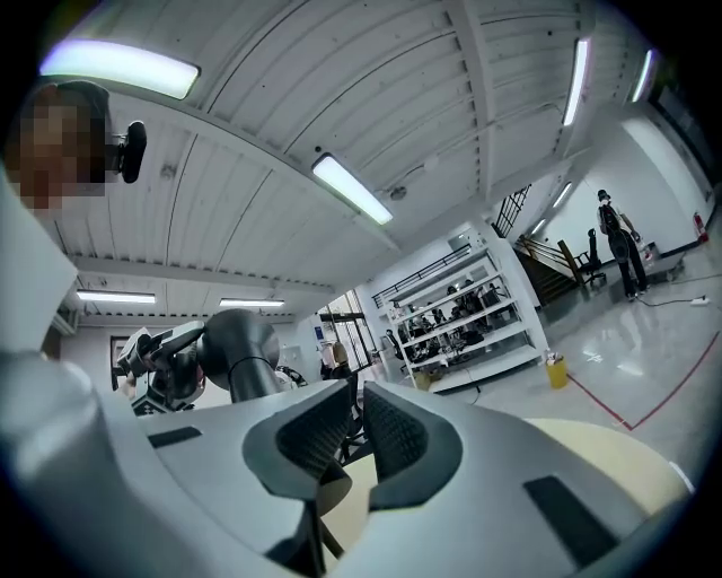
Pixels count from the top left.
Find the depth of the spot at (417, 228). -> roughly 3.18 m
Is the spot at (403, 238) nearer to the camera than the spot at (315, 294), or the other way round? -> the spot at (403, 238)
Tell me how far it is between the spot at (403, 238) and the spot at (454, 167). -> roughly 1.65 m
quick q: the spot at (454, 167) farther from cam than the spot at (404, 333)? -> no
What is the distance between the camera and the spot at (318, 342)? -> roughly 5.40 m
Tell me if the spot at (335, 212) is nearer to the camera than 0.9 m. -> no
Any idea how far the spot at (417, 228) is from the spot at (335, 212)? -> roughly 1.85 m
